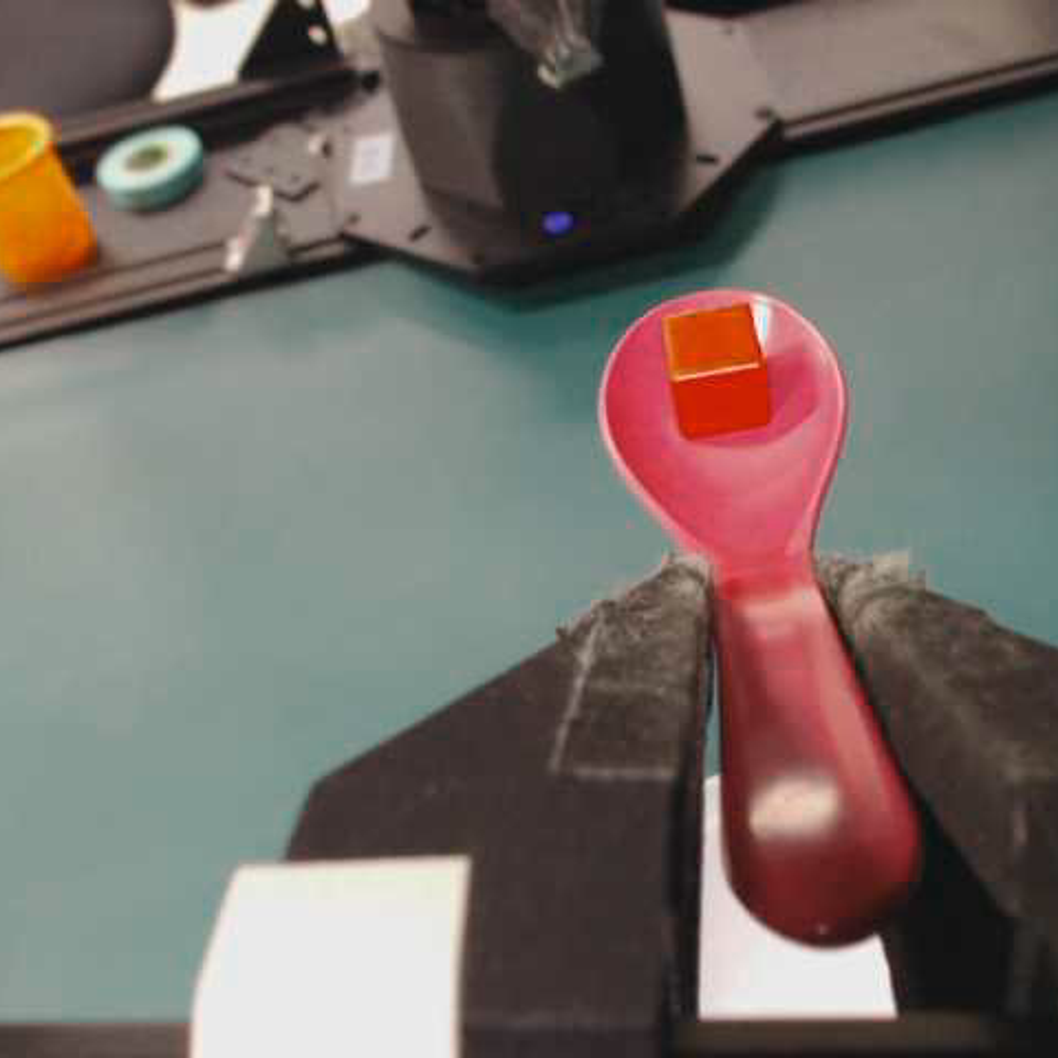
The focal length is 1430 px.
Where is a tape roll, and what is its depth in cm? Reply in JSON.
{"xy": [146, 166], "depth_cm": 72.0}
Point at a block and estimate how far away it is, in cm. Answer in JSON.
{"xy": [717, 366], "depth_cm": 17.9}
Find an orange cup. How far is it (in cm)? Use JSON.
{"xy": [16, 197], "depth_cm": 63.9}
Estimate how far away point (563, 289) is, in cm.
58.5
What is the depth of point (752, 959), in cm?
34.9
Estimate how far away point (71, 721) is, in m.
0.472
